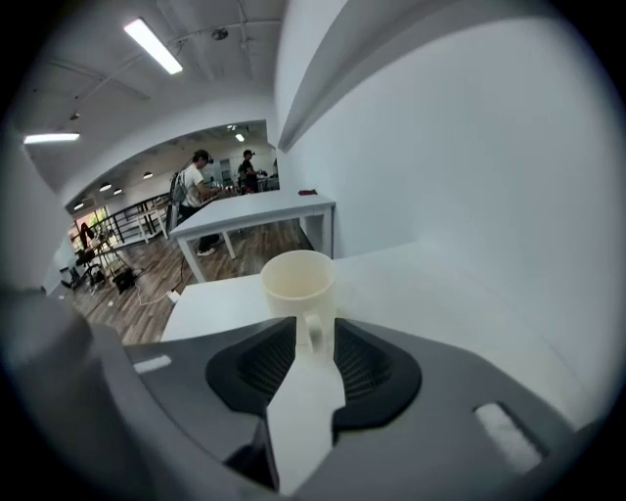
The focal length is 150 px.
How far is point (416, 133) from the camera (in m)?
0.277
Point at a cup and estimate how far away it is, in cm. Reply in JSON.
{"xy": [300, 301], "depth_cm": 13.0}
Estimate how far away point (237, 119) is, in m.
2.099
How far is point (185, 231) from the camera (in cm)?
63.7
